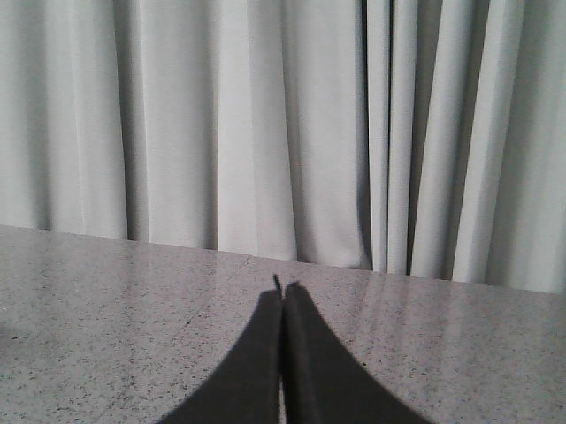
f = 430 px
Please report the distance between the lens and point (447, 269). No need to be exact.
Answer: Roughly 0.64 metres.
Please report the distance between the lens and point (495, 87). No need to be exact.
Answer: Roughly 0.56 metres.
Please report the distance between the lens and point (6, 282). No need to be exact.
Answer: Roughly 0.53 metres.
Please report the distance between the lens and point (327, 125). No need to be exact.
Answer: Roughly 0.65 metres.
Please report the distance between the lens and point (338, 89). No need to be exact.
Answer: Roughly 0.63 metres.
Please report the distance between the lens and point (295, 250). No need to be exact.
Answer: Roughly 0.68 metres.
